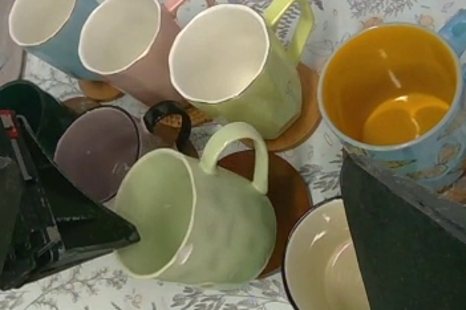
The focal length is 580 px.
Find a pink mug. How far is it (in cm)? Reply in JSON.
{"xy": [132, 28], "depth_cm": 50.0}
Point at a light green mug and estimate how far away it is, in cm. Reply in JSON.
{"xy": [198, 211], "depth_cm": 35.6}
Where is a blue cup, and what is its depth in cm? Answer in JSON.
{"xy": [397, 85], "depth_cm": 43.0}
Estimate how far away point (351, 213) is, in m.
0.14
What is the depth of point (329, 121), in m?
0.36
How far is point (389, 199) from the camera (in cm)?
11.6
